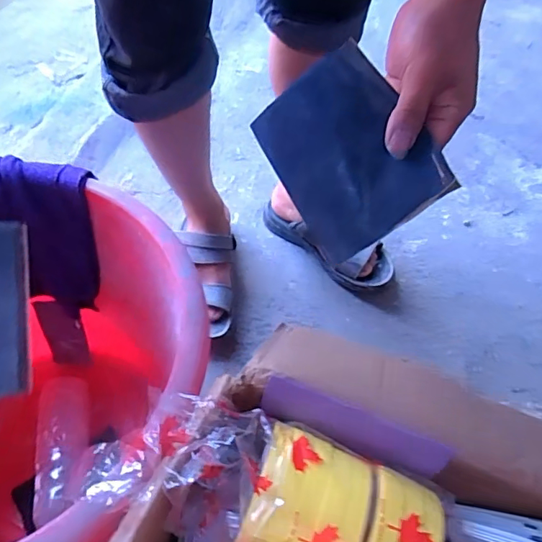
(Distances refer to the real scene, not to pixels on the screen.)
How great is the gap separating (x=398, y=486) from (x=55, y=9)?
1.483m

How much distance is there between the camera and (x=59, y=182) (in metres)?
0.481

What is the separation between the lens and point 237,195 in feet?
3.175

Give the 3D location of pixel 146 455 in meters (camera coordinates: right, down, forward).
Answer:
(-0.083, 0.124, 0.339)

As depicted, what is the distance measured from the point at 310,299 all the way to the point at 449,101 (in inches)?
20.36

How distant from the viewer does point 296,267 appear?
883 millimetres

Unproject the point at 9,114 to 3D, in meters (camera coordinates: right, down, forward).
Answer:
(-0.571, -0.343, 1.072)

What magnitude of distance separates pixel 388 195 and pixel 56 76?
104.8 centimetres

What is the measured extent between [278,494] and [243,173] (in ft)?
2.441

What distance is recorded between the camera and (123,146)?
999mm

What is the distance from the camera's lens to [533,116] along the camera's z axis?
1234mm

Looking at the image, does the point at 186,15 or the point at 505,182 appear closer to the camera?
the point at 186,15

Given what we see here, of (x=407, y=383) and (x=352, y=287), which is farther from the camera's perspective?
(x=352, y=287)

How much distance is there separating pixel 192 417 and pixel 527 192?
35.96 inches

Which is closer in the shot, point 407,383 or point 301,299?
point 407,383

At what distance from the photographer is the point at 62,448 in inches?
24.56

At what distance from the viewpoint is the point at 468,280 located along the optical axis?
90.4cm

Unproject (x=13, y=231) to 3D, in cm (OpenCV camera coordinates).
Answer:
(-19.9, -3.1, 38.3)

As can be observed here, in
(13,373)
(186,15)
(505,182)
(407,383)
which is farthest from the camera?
(505,182)

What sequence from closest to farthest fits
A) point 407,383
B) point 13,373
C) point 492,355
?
point 13,373, point 407,383, point 492,355

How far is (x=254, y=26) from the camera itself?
1269mm

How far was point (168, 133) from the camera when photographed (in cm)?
65.4

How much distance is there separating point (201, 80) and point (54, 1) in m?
1.078
